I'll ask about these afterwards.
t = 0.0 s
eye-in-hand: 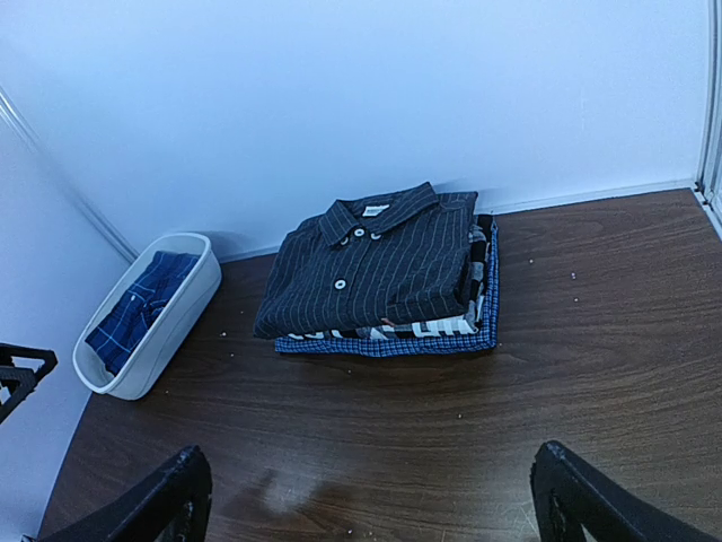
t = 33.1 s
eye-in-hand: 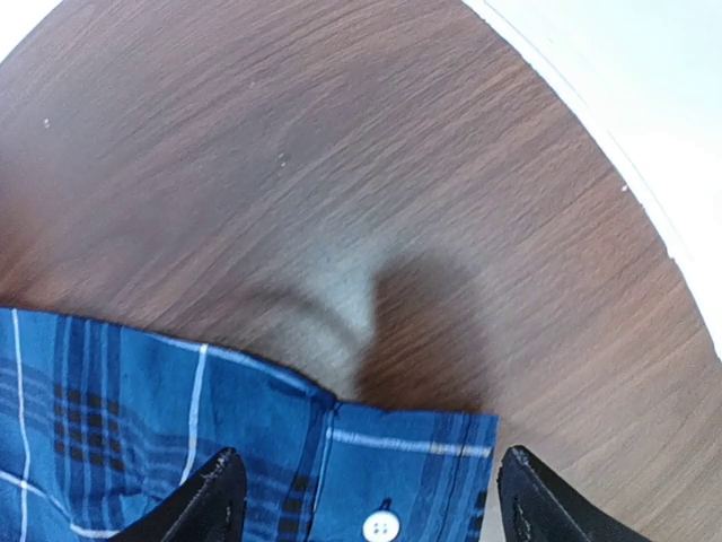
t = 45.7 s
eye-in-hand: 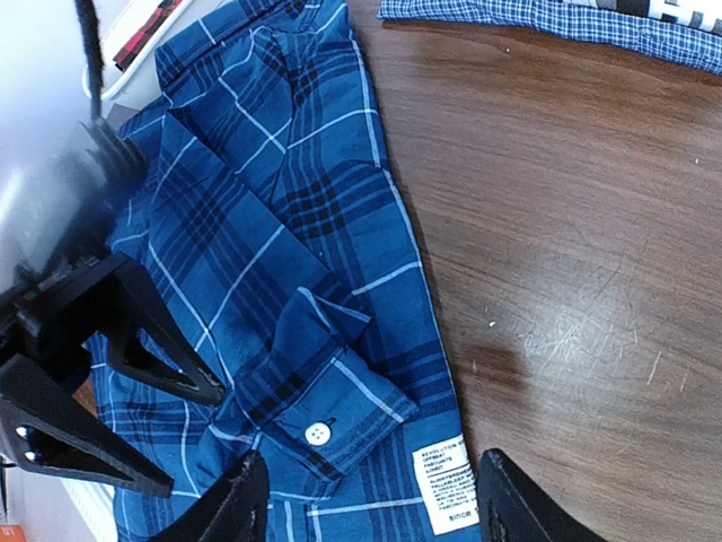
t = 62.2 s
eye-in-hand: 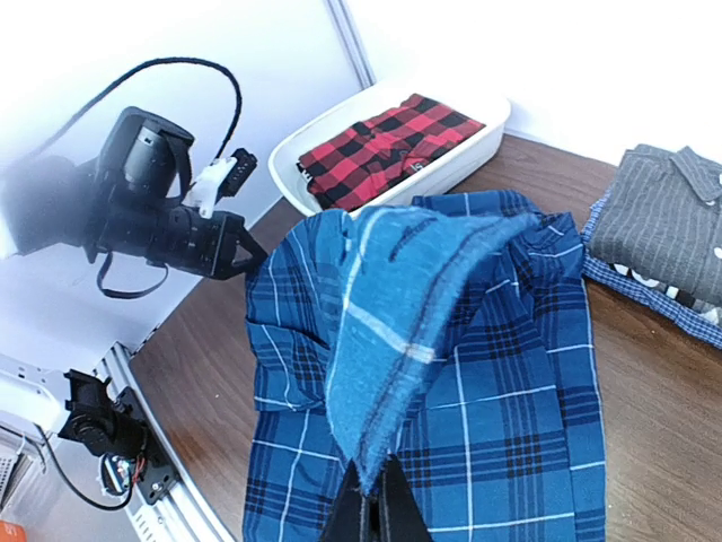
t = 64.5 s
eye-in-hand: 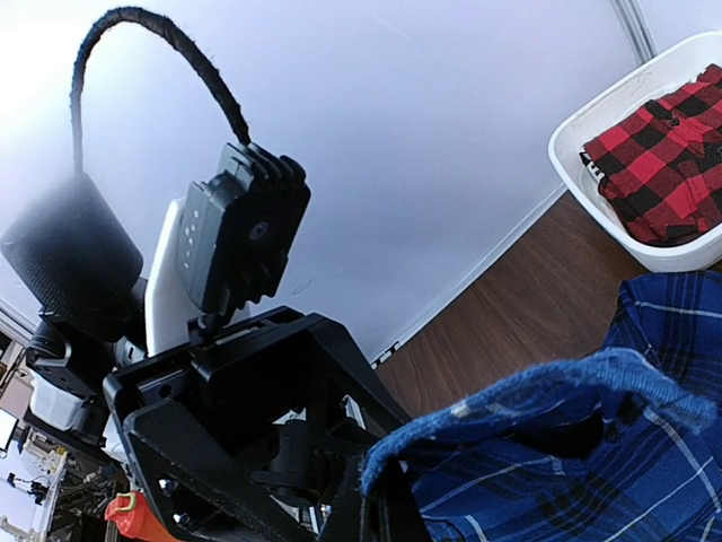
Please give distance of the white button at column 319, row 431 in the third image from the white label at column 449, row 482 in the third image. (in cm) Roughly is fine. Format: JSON {"value_cm": 7}
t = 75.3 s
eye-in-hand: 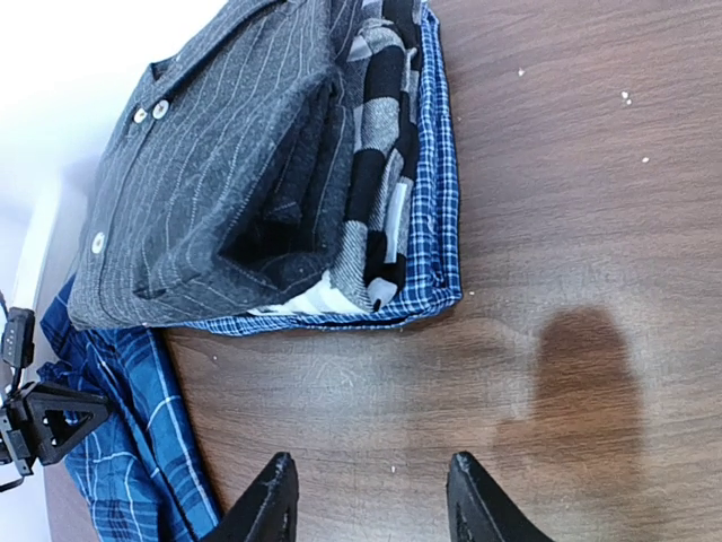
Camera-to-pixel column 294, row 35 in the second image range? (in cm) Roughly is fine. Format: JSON {"value_cm": 15}
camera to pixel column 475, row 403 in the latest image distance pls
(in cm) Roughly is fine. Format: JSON {"value_cm": 15}
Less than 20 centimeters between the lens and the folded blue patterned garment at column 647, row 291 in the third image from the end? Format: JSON {"value": false}
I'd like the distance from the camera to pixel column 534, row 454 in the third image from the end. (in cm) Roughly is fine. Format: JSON {"value_cm": 30}
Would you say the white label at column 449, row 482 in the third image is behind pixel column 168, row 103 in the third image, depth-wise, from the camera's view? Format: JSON {"value": false}
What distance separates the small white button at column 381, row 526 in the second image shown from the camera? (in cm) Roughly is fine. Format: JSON {"value_cm": 11}
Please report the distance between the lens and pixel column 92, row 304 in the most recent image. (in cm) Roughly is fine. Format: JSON {"value_cm": 15}
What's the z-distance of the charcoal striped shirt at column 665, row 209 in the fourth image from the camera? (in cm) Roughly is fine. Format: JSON {"value_cm": 32}
